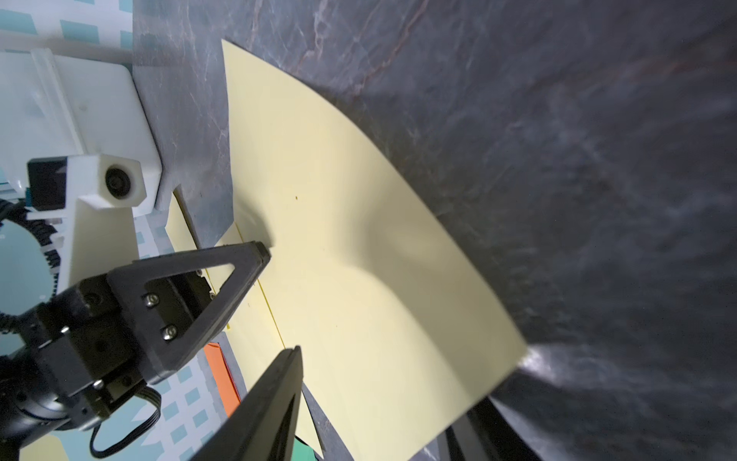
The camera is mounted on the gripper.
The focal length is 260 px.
Aiming the tool tip at the pale yellow sheet at [400, 325] without moving forward requires 15 mm to the right and 3 mm up.
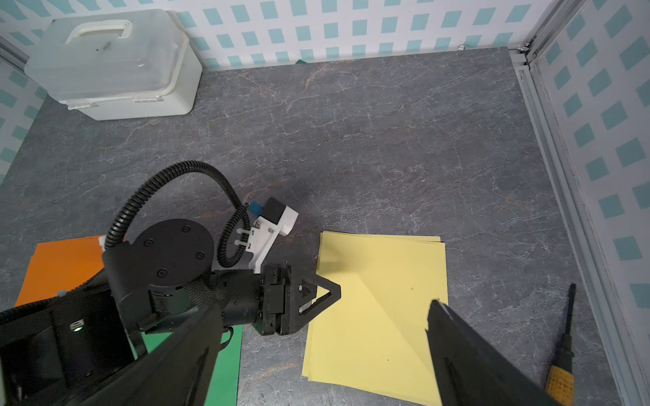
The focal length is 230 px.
Aiming the tool tip at the screwdriver without moving forward requires 297 mm to the right and 222 mm down.
